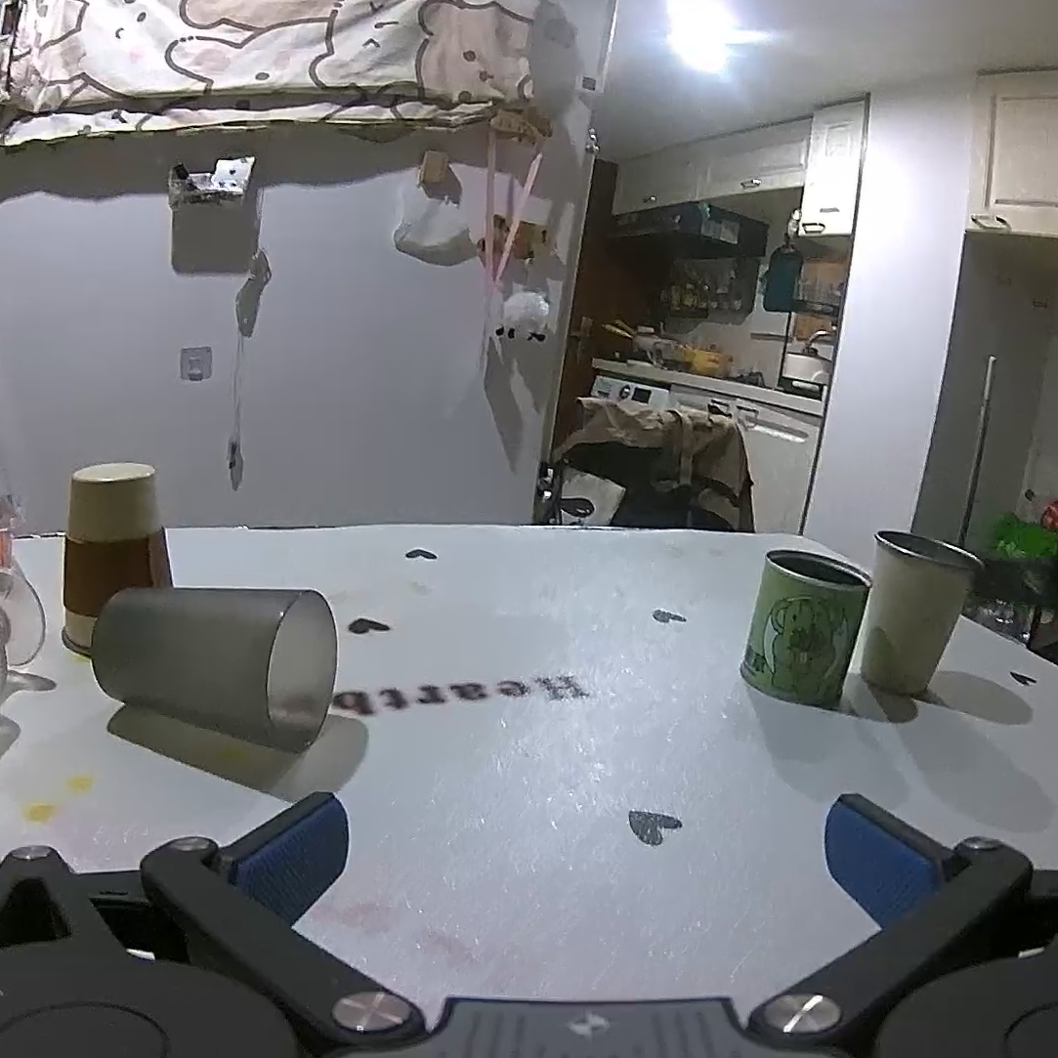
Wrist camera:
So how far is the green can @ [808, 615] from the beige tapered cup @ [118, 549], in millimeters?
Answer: 418mm
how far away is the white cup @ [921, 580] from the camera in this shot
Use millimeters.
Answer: 452mm
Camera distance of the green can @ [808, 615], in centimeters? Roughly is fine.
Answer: 44cm
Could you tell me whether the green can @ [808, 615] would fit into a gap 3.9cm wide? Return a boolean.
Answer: false
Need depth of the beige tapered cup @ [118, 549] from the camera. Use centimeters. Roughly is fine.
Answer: 36cm
